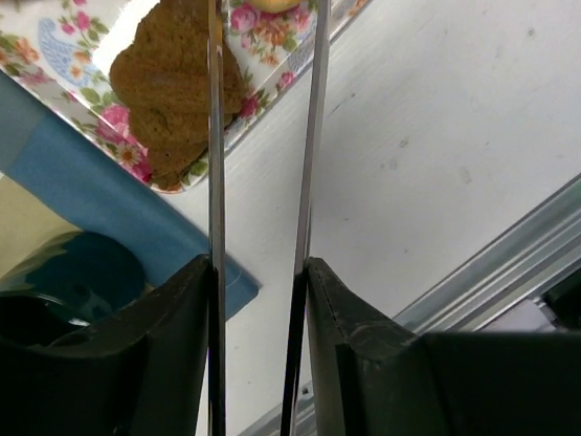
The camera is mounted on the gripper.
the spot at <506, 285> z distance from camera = 13.1 in
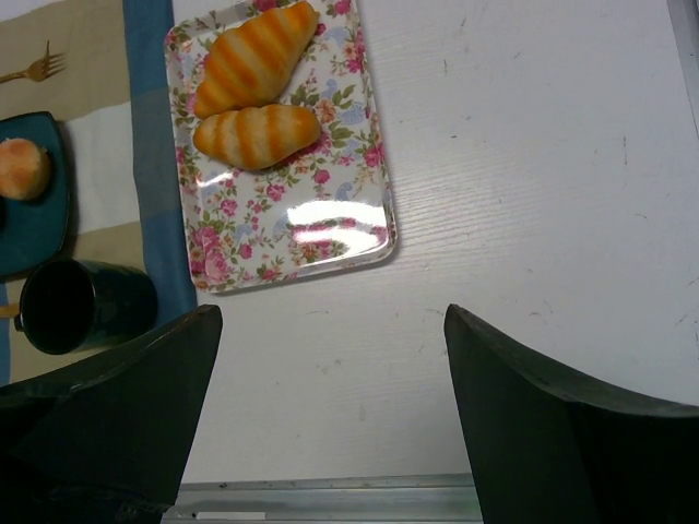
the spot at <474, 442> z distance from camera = 4.7 in
